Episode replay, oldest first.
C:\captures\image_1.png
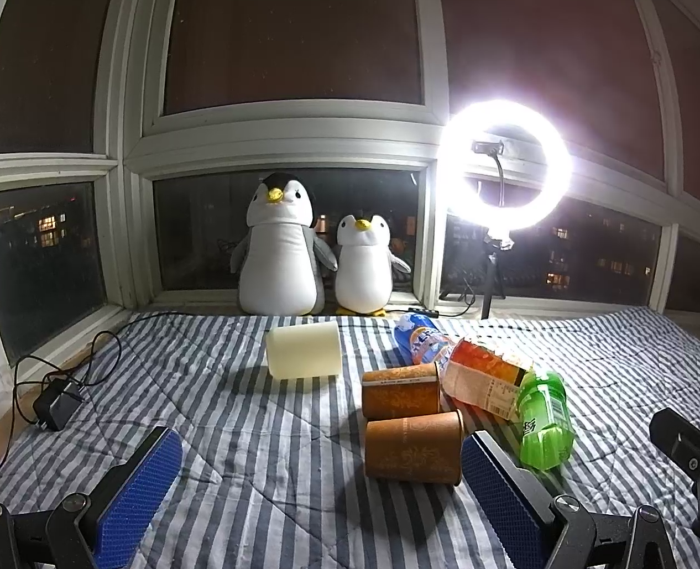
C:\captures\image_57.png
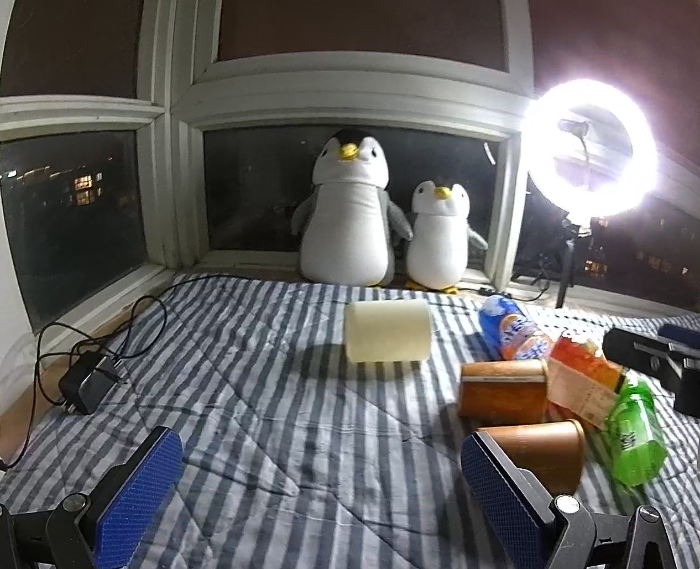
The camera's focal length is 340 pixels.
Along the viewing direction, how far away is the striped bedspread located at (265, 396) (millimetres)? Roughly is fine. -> 338 mm
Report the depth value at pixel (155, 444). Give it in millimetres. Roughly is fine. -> 83 mm
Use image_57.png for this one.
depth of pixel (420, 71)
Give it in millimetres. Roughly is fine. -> 560 mm
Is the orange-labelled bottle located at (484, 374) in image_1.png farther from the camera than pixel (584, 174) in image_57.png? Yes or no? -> no
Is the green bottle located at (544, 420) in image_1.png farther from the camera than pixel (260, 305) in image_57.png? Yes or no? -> no
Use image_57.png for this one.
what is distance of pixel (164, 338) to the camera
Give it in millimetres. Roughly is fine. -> 427 mm
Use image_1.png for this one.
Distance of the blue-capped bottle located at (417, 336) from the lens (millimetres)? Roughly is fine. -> 485 mm
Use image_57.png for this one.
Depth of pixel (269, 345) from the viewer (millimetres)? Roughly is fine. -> 433 mm
